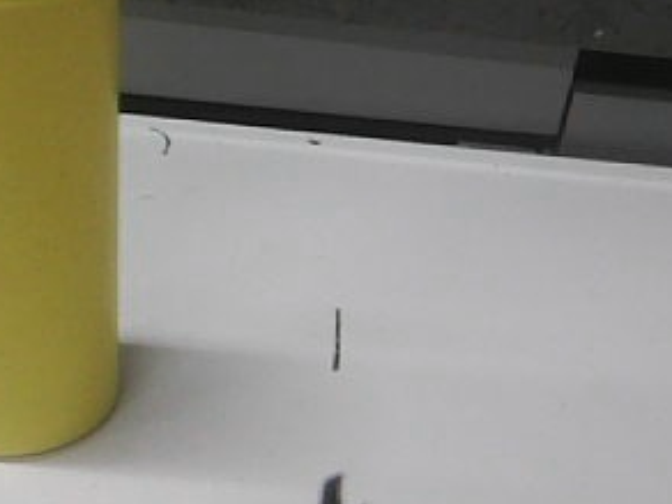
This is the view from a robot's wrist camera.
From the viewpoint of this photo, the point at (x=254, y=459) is 0.343 meters away.
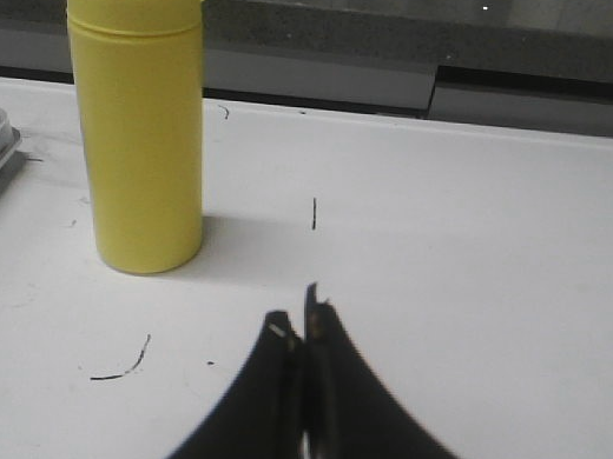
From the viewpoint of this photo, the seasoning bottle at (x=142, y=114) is 0.271 meters away.
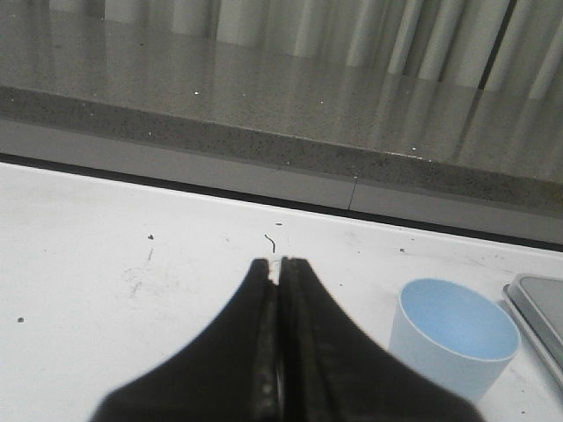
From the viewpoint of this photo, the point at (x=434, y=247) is 0.526 meters away.
